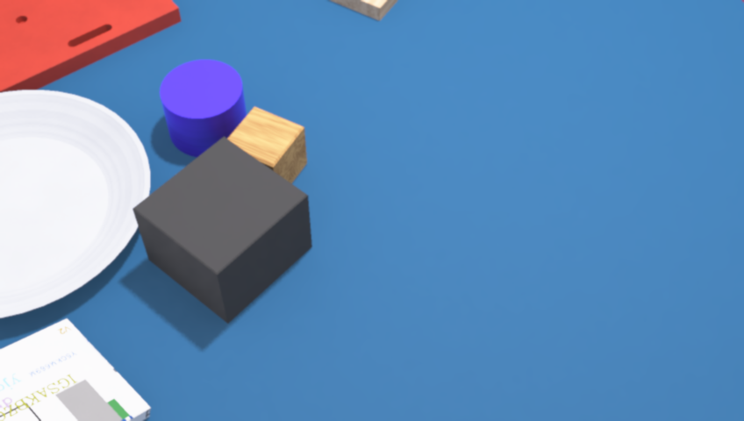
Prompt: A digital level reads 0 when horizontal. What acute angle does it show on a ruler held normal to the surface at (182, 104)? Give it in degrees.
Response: 90

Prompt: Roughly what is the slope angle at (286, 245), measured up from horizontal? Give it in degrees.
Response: 90

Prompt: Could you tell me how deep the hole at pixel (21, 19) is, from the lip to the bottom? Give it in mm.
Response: 6

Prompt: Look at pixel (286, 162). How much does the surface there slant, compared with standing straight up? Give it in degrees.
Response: 0

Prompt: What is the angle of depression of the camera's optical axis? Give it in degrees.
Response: 53

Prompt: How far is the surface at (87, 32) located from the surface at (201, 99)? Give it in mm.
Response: 141

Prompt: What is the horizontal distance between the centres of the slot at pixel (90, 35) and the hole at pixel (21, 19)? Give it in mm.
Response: 58

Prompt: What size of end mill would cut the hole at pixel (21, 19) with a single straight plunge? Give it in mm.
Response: 9

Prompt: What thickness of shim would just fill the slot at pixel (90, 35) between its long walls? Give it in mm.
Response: 8

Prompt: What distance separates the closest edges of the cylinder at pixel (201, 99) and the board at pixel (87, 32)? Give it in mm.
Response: 82

